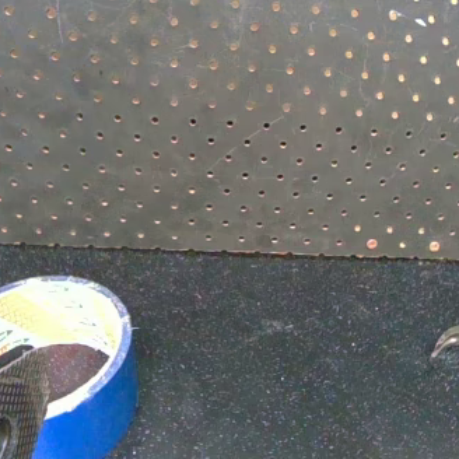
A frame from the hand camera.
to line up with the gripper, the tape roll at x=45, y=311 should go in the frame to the right.
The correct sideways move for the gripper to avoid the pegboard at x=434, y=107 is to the left.
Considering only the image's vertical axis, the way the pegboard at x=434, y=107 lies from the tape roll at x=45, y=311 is up.
